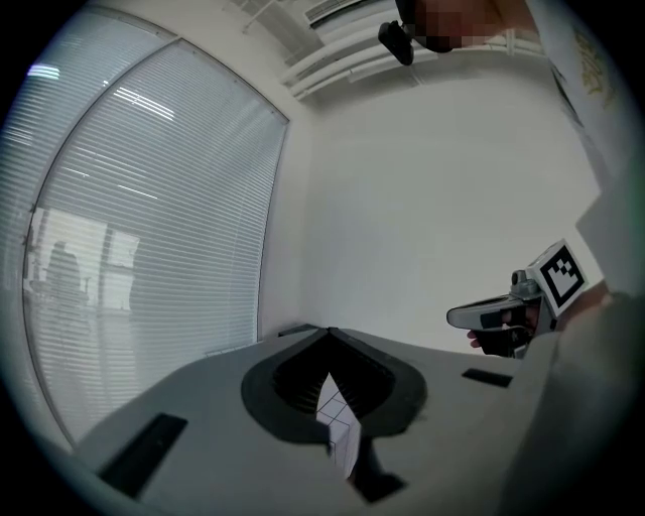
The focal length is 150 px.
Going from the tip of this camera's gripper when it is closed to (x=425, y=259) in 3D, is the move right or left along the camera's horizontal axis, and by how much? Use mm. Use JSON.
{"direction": "right", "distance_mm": 473}

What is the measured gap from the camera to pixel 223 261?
639 mm

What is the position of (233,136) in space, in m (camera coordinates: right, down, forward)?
(-0.506, -0.673, 0.641)

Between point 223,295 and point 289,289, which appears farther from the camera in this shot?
point 289,289

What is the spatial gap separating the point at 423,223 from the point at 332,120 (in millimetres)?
1316

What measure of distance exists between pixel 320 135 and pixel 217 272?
1418 mm

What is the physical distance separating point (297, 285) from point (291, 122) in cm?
131.2

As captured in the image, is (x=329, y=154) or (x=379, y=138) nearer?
(x=379, y=138)

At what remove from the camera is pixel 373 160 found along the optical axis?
87.3 cm

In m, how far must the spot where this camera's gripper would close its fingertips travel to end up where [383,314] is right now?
0.70

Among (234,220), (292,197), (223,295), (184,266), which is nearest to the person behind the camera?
(184,266)

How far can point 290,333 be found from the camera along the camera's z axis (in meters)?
0.75

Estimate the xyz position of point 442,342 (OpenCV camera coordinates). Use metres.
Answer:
(0.536, 0.386, 0.530)

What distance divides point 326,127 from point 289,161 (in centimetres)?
63.6

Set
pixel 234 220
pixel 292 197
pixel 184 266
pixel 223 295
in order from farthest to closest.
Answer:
1. pixel 292 197
2. pixel 234 220
3. pixel 223 295
4. pixel 184 266

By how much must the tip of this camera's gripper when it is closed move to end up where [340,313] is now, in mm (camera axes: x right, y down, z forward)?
(82, 269, 714)

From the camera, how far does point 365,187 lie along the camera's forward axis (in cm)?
87.4

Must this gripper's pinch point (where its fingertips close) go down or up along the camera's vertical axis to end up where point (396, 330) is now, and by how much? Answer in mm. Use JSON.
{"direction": "down", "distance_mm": 300}

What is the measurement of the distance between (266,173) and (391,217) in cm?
78.4

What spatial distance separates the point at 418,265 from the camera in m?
0.66

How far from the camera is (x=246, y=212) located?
742 millimetres

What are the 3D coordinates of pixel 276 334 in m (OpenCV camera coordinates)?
(-0.283, 0.462, 0.829)

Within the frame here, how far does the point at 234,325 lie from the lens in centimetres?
65.3

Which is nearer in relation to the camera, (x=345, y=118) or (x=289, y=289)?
(x=289, y=289)

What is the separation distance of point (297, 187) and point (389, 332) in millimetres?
1087

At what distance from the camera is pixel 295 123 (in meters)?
1.04

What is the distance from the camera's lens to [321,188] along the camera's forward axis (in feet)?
3.47
